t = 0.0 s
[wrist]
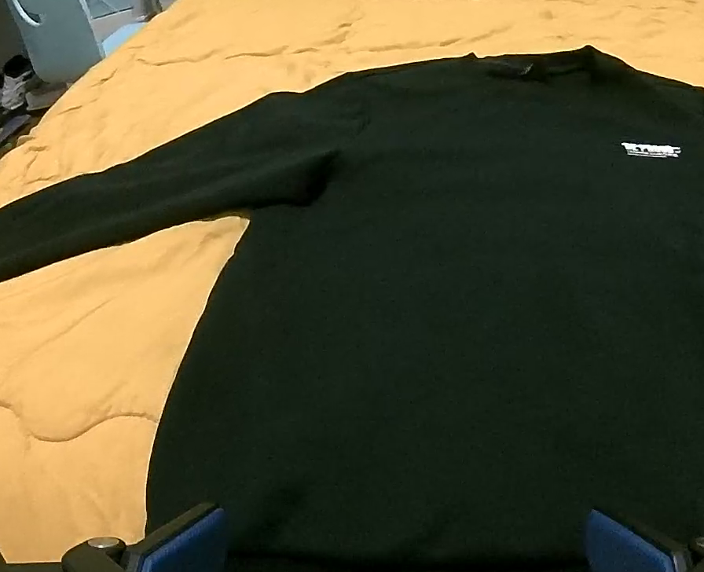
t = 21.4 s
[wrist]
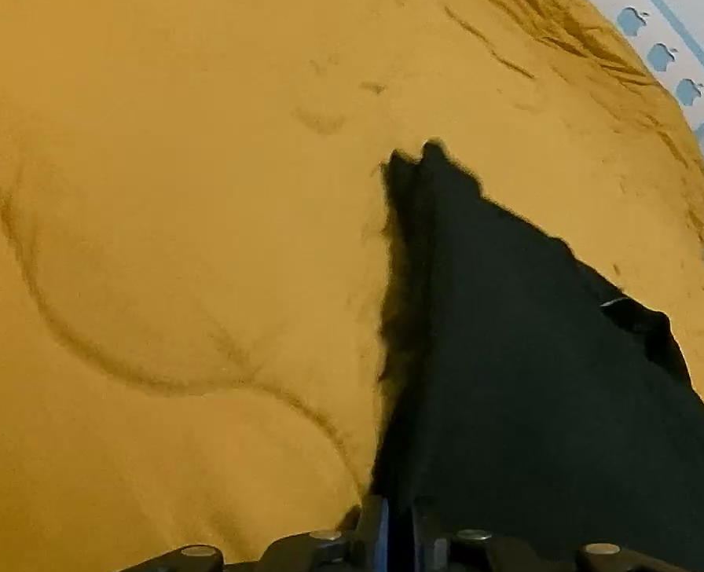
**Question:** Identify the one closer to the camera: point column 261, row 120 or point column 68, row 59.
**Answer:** point column 68, row 59

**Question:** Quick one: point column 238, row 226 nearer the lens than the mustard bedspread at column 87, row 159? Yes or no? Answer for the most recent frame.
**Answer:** No.

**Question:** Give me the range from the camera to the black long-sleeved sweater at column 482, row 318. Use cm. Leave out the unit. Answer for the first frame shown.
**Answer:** 43.1

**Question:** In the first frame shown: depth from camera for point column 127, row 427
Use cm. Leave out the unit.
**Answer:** 39.8

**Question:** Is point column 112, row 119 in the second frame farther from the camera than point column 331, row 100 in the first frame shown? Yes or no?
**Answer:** No.

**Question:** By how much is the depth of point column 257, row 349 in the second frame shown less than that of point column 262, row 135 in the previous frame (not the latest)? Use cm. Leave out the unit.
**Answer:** 44.1

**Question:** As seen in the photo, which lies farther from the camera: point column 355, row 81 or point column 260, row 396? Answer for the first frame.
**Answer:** point column 355, row 81

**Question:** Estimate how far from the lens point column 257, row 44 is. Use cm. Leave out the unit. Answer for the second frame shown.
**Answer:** 36.6

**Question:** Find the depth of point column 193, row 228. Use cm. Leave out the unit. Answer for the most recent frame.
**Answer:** 22.9

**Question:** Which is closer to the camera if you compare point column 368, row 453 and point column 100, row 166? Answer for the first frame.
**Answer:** point column 368, row 453

